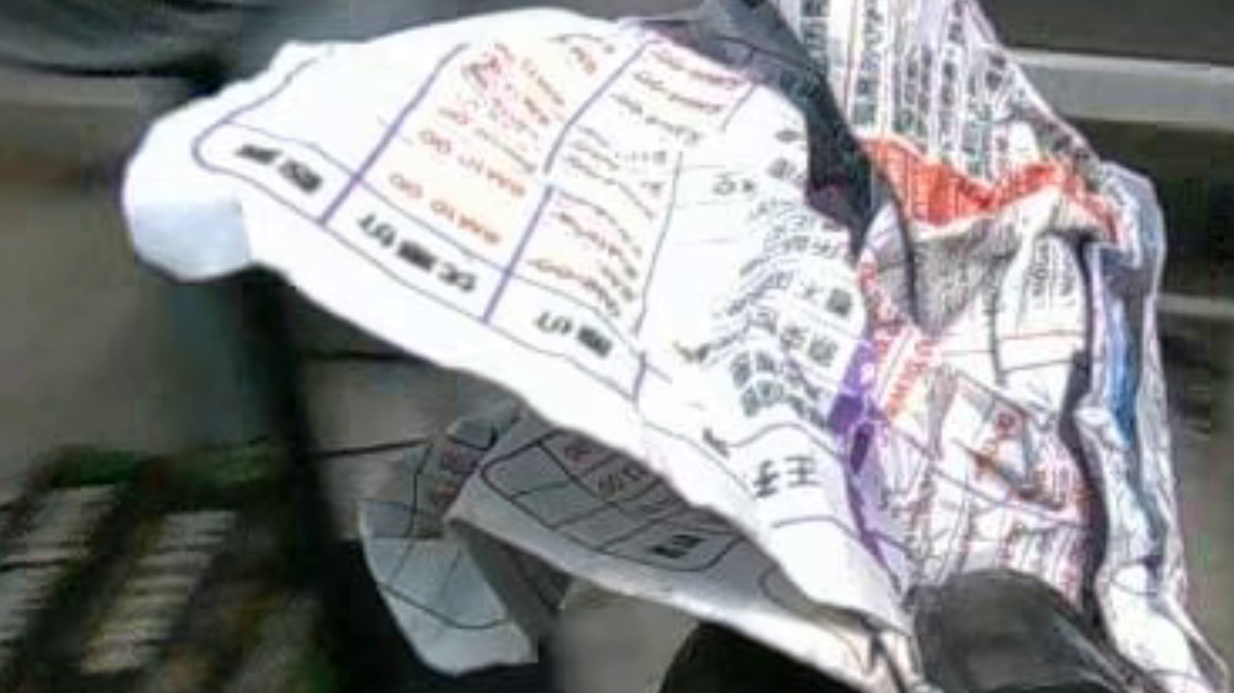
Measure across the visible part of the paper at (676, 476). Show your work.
True size ≈ 7.9 cm
Endpoints: (424, 652), (1117, 170)
Apparent size = √((1117 - 424)² + (652 - 170)²) = 844 px
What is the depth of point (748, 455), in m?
0.083
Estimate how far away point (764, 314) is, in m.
0.095
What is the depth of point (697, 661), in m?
0.083
